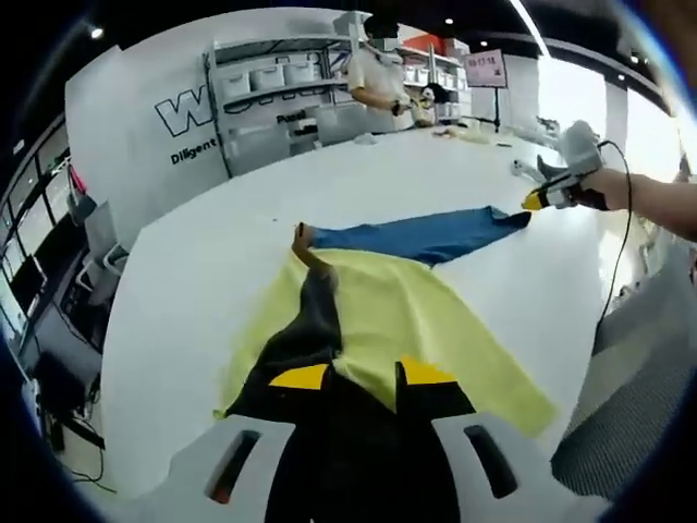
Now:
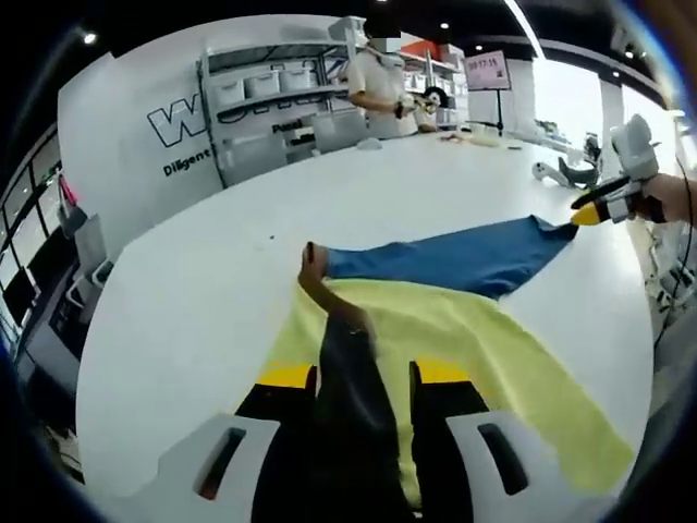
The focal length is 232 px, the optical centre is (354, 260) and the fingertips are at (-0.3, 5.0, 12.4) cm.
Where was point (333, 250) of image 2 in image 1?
[318, 228]
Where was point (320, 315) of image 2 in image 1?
[303, 269]
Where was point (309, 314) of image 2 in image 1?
[297, 269]
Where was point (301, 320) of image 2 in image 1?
[290, 274]
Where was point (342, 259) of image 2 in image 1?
[324, 235]
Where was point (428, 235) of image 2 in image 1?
[393, 219]
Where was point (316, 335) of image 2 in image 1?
[299, 281]
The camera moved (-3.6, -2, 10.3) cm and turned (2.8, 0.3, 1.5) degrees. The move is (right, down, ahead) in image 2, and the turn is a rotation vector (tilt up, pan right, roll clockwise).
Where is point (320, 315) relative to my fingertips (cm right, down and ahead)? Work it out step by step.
Same point in image 1: (303, 269)
Lens distortion: small
Corrected for the turn = (303, 269) rotated by (-2.8, -0.3, -1.5) degrees = (302, 282)
Parallax in y = 282 - 315 = -33 px
Pixels from centre = 282 - 260 = 22 px
Depth = (focal length · move down - pixels from centre · move ahead) / parallax = (232 · (-2) - 22 · 10.3) / (-33) = (-464 - 226.6) / (-33) = -690.6 / (-33) = 20.9 cm
Right of the camera = (x - centre x) · depth / focal length = (320 - 354) · 20.9 / 232 = -3.1 cm
Down from the camera = (y - centre y) · depth / focal length = (315 - 260) · 20.9 / 232 = 5.0 cm
From the fingertips = (right, down, depth) - fingertips = (-3.1, 5.0, 20.9) - (-0.3, 5.0, 12.4) = (-2.8, 0.0, 8.5) cm
Would the fingertips close on that exact spot? no
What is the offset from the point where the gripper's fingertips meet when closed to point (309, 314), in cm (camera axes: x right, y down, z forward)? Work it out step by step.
Same point in image 1: (297, 269)
Lens distortion: small
Corrected for the turn = (297, 269) rotated by (-2.8, -0.3, -1.5) degrees = (296, 282)
Parallax in y = 282 - 314 = -32 px
Pixels from centre = 282 - 260 = 22 px
Depth = (focal length · move down - pixels from centre · move ahead) / parallax = (232 · (-2) - 22 · 10.3) / (-32) = (-464 - 226.6) / (-32) = -690.6 / (-32) = 21.6 cm
Right of the camera = (x - centre x) · depth / focal length = (309 - 354) · 21.6 / 232 = -4.2 cm
Down from the camera = (y - centre y) · depth / focal length = (314 - 260) · 21.6 / 232 = 5.0 cm
From the fingertips = (right, down, depth) - fingertips = (-4.2, 5.0, 21.6) - (-0.3, 5.0, 12.4) = (-3.9, 0.0, 9.2) cm
Would the fingertips close on that exact spot? no
